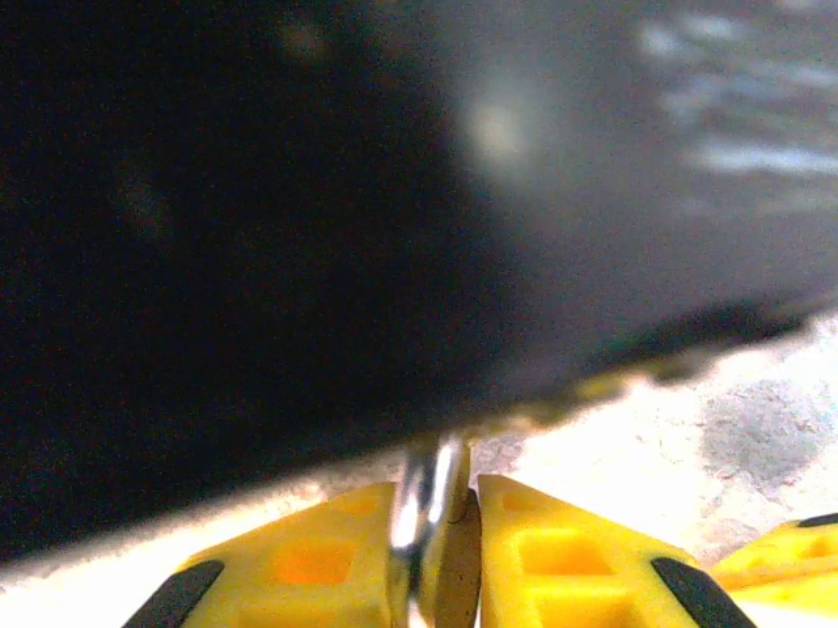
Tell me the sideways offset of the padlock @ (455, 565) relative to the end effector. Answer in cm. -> 0.3 centimeters to the right.
